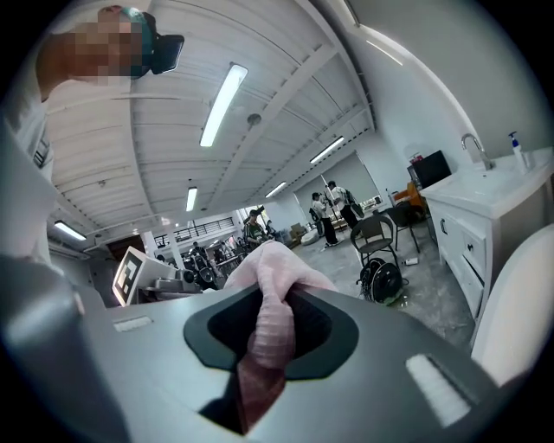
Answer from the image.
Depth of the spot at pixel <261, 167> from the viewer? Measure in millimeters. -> Estimated at 3685 mm.
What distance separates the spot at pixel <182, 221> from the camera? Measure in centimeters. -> I'd estimate 378.2 cm.
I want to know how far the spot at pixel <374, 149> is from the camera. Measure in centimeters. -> Estimated at 357.4 cm.
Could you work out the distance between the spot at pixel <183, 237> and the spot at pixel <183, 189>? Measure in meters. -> That's roughly 2.197 m.
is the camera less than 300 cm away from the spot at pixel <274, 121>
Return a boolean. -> True
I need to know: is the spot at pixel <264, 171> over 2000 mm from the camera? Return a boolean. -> True
